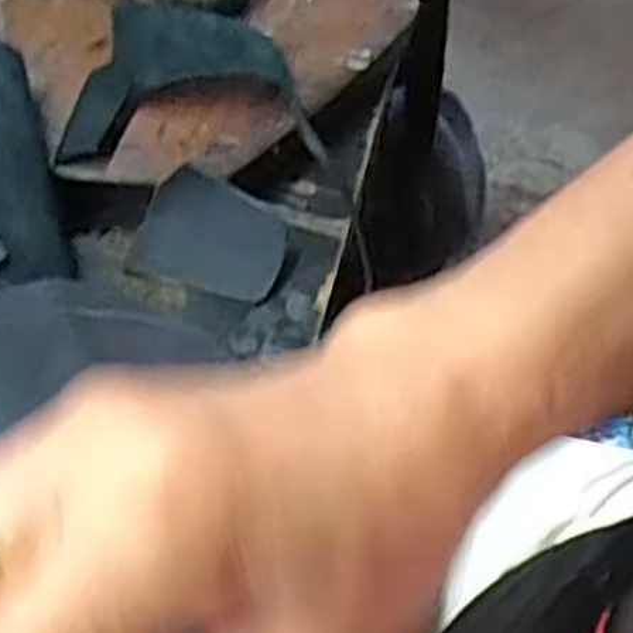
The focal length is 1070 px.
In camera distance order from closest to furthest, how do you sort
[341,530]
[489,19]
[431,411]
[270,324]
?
[341,530], [431,411], [270,324], [489,19]

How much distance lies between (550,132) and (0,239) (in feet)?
3.883

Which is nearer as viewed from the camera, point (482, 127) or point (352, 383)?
point (352, 383)

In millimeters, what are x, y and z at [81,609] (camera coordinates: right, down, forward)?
(-40, 49, 177)

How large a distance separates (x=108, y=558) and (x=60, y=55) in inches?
11.36

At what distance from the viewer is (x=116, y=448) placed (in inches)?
7.51

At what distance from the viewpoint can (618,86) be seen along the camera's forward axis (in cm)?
157.1

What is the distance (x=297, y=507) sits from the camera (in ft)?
0.630

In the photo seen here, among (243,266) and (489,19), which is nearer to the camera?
(243,266)

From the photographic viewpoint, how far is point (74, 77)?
1.365 feet

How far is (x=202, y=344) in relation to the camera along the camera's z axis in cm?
36.8

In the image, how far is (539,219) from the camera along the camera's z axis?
293mm

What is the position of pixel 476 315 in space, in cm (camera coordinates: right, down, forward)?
(3.8, 0.0, 25.6)

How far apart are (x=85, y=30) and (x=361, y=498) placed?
0.950 feet

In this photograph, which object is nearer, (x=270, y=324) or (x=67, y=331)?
(x=67, y=331)

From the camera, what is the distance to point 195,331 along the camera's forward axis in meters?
0.370

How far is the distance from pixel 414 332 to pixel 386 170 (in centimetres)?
71.3

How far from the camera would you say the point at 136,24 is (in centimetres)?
41.1

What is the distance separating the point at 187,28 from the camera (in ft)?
1.335

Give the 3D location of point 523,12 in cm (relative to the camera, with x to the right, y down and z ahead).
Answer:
(30.2, -44.6, 160.0)

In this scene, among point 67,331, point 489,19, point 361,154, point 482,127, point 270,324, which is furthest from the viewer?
point 489,19

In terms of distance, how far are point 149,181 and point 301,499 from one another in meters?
0.220
